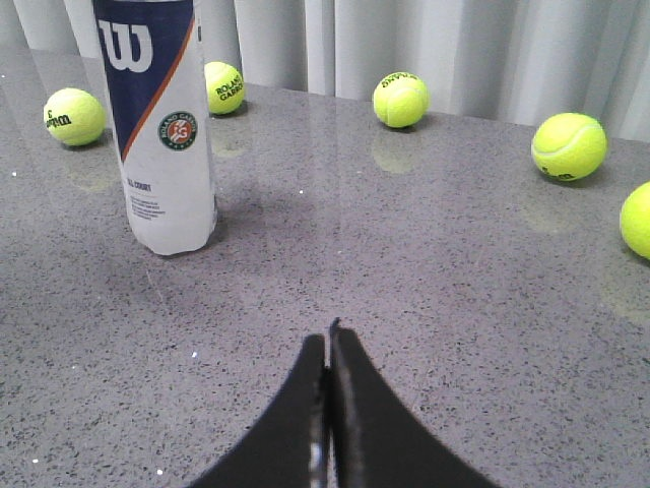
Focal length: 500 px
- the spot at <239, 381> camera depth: 322 mm
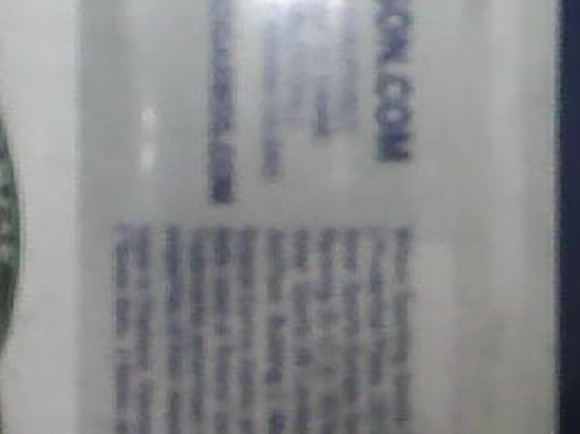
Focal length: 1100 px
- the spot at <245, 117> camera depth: 78 mm
